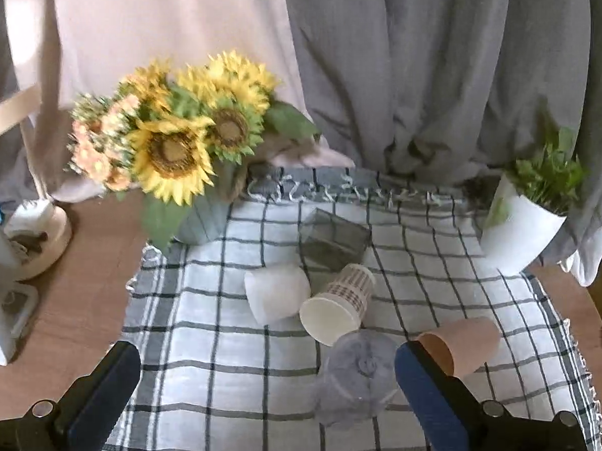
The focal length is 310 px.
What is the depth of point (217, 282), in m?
0.422
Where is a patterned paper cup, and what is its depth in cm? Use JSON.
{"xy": [339, 304], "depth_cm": 31.7}
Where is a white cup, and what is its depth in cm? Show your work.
Position in the image: (277, 291)
Edge pixels: (247, 299), (310, 287)
Span in pixels = √((310 - 247)² + (299 - 287)²) = 64 px
Actual span ≈ 7.5 cm
Depth = focal length × actual span / span in pixels = 310 × 7.5 / 64 = 36.3 cm
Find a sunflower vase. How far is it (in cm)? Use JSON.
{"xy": [190, 150], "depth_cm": 28.3}
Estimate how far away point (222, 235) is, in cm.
49.0
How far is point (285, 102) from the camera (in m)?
0.438
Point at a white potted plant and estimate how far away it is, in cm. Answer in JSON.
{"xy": [529, 221], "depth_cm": 34.9}
